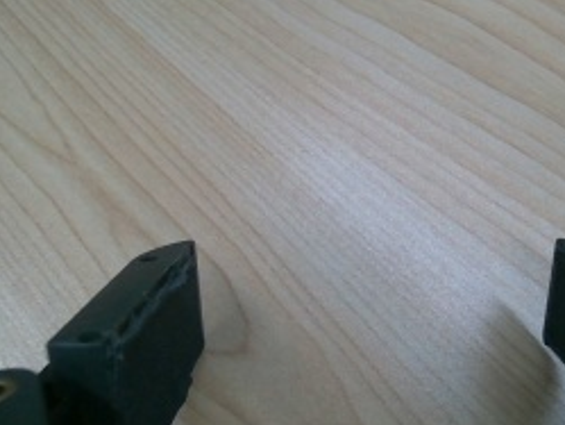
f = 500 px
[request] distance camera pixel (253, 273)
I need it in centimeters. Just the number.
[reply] 11
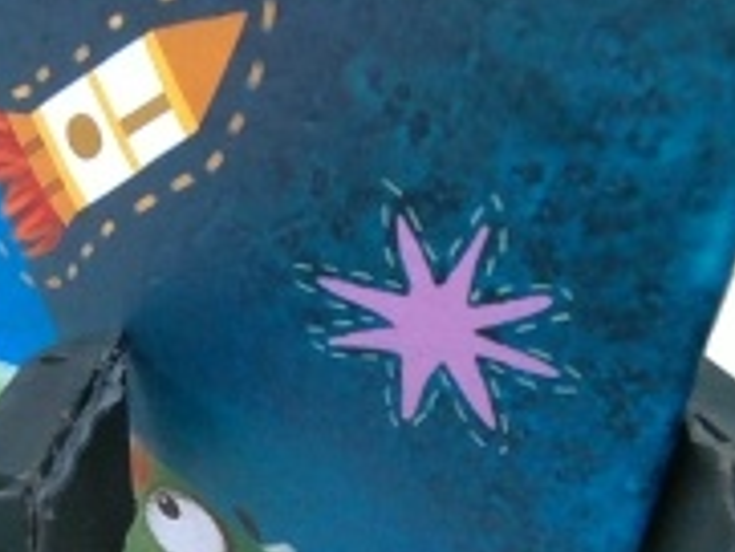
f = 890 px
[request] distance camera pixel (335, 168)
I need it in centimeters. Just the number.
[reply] 9
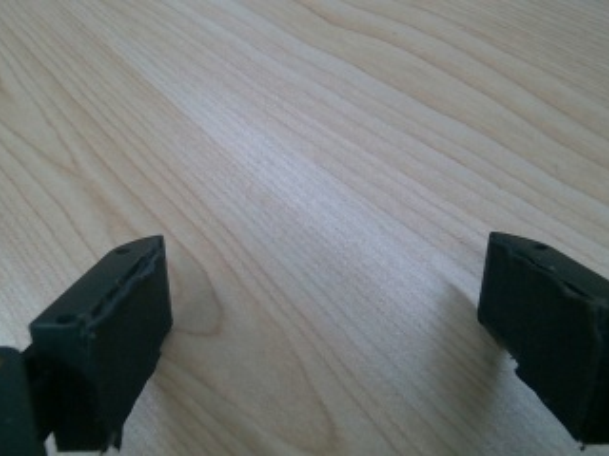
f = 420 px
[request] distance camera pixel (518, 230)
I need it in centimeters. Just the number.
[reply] 12
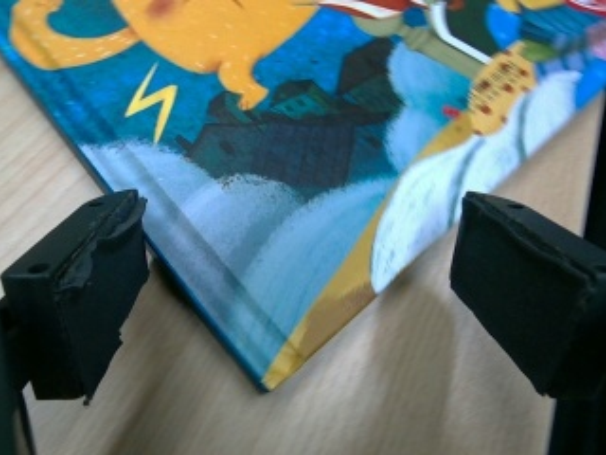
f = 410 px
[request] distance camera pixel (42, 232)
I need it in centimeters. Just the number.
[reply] 10
